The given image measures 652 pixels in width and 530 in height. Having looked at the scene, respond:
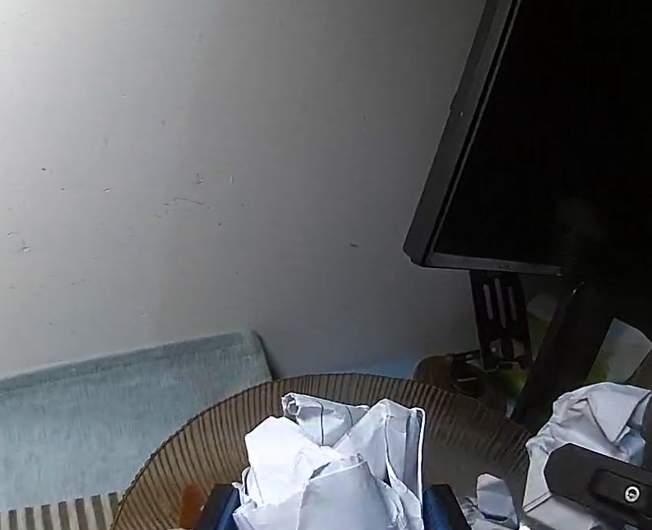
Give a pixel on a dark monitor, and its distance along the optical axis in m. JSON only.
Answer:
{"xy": [607, 86], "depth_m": 0.213}

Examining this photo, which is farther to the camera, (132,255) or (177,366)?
(177,366)

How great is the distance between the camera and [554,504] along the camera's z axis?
15.5cm

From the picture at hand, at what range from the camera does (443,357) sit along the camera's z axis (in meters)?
0.456

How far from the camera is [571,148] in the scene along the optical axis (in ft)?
0.750

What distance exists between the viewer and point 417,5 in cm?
27.5

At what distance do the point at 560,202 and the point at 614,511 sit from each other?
0.171 metres

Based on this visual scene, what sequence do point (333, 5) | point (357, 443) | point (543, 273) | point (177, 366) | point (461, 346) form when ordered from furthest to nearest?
point (461, 346) > point (177, 366) > point (543, 273) > point (333, 5) > point (357, 443)

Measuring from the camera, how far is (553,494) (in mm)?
158

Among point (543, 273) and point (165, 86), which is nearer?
point (165, 86)

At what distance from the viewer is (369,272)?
1.209 ft

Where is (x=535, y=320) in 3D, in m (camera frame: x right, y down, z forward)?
(0.193, 0.045, 0.413)

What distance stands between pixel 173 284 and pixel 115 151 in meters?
0.095

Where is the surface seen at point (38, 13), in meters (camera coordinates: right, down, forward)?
(-0.135, -0.132, 0.181)

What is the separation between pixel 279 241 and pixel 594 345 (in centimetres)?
25.6

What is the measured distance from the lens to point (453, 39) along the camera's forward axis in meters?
0.299

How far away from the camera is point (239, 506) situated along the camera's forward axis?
9.9cm

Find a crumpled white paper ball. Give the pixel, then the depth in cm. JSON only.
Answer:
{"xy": [326, 477], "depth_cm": 8.9}

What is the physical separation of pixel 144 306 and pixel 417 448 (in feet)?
0.738
